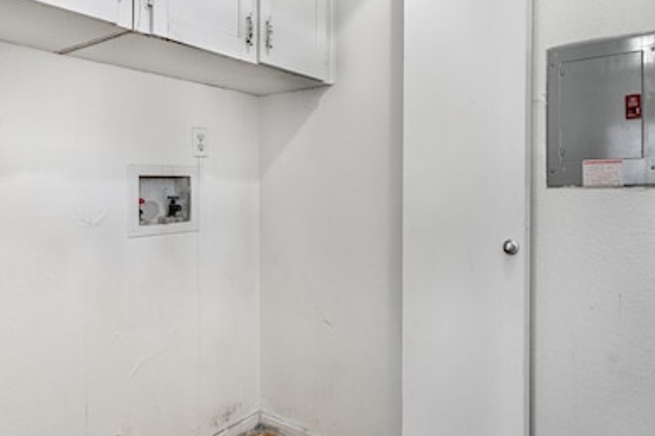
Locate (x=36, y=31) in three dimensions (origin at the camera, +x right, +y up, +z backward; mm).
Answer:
(-848, 549, -1404)

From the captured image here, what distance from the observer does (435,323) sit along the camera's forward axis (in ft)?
5.53

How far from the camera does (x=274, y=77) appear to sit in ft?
6.48

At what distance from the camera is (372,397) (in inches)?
82.8

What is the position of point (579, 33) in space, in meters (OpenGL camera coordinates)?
(0.79, 0.58, -1.46)

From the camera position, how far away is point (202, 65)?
1780 mm

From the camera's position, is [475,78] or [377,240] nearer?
[475,78]

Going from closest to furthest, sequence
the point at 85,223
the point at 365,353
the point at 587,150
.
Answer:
the point at 587,150, the point at 85,223, the point at 365,353

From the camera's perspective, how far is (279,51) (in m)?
1.81

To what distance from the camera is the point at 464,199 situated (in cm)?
159

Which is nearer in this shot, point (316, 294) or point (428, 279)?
point (428, 279)

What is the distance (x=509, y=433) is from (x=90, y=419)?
1431mm

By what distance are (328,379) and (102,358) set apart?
0.93 meters

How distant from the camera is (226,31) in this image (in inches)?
64.1

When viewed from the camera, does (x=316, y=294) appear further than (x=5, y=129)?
Yes

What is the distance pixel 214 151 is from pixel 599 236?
61.0 inches

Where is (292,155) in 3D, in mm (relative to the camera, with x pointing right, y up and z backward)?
(-159, 298, -2249)

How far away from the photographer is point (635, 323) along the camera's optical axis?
1441mm

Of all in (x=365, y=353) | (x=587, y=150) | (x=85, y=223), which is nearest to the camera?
(x=587, y=150)

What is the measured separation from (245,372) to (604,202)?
1739mm

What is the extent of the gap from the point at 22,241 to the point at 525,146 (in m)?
1.61

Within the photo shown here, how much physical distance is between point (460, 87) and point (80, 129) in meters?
1.31

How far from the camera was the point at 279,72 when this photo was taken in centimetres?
189
